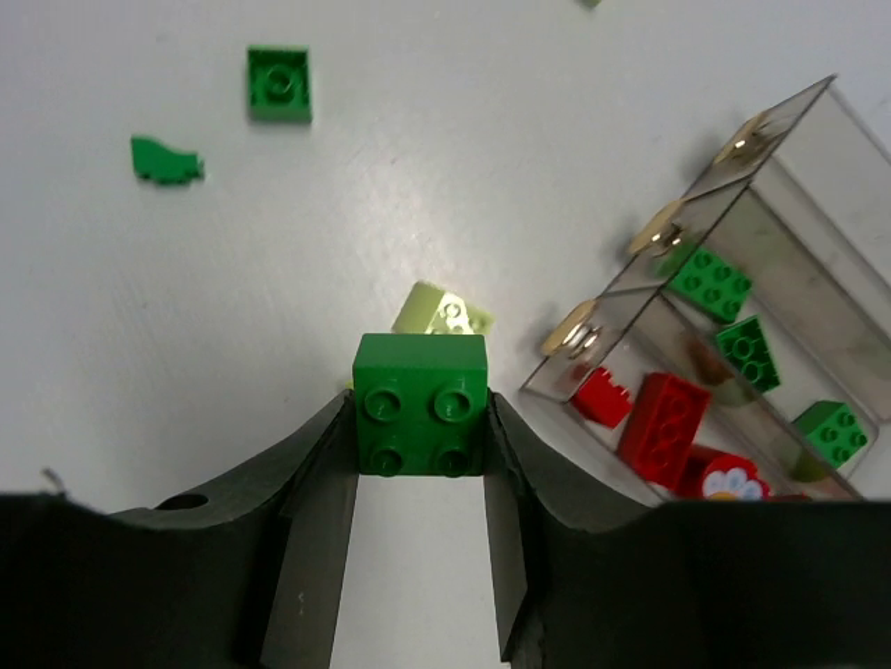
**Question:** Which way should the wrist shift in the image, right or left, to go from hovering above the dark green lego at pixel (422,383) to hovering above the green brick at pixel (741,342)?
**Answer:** right

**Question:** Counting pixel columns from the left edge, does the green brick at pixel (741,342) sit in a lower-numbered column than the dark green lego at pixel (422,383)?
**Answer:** no

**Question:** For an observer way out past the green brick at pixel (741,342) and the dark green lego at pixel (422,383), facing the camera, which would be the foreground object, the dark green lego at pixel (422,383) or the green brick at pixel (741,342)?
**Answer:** the green brick

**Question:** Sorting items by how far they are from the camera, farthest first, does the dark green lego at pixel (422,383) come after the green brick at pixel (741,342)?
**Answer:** yes

